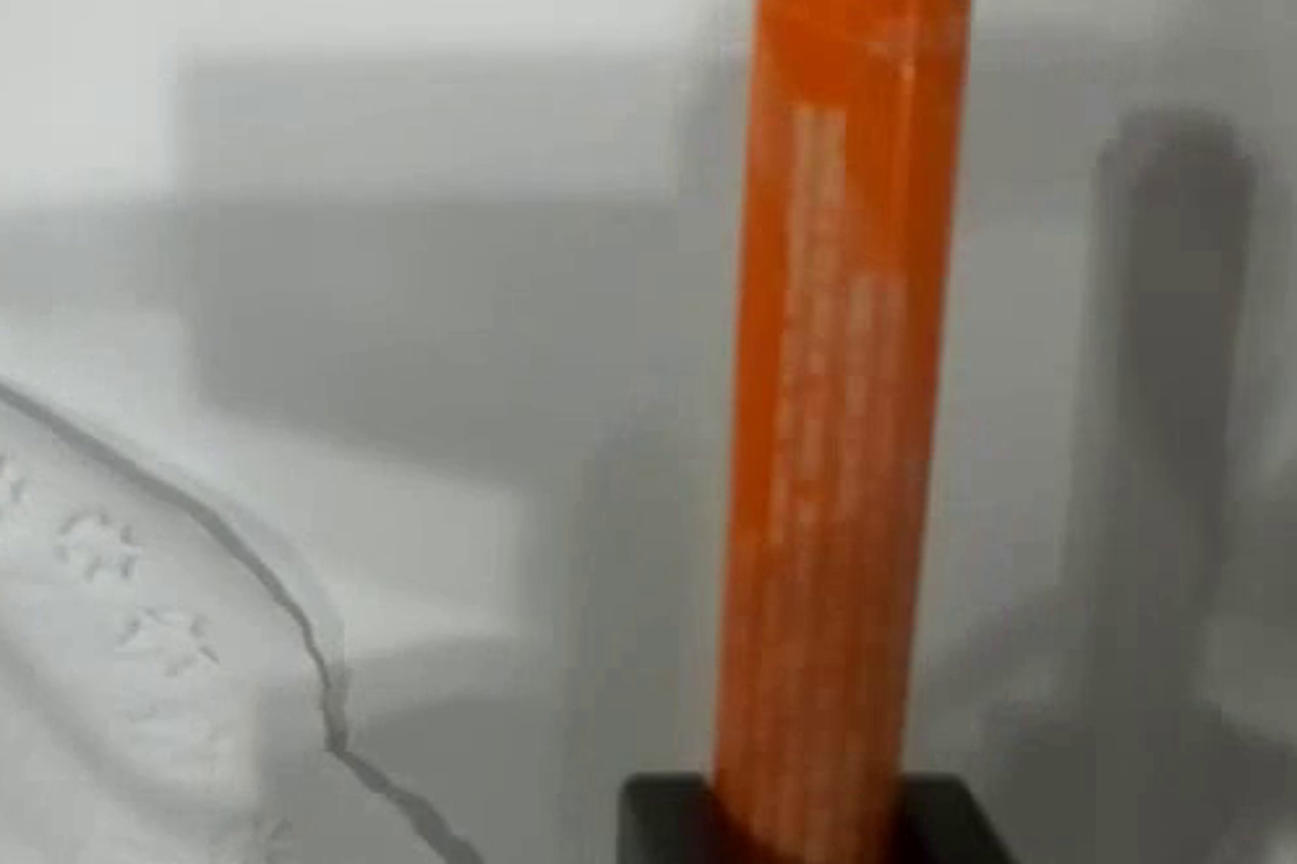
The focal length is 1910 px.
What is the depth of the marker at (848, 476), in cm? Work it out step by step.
Physical span ≈ 1.6 cm
Endpoints: (727, 468), (930, 482)
Span in pixels = √((930 − 727)² + (482 − 468)²) = 203 px
Depth = focal length × physical span / span in pixels = 1910 × 1.6 / 203 = 15.1 cm
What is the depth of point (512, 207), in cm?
23.7
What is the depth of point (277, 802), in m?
0.276
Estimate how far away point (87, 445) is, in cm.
25.3
